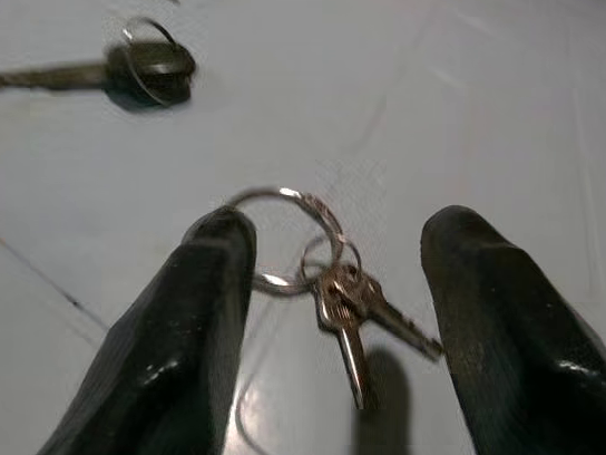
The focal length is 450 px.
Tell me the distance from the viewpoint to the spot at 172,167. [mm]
158 mm

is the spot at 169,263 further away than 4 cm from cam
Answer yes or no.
yes

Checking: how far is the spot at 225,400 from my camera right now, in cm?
7.9 cm

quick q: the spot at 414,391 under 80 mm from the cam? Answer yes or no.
no

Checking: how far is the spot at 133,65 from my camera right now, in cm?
16.5 cm

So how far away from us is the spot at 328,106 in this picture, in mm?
208 mm

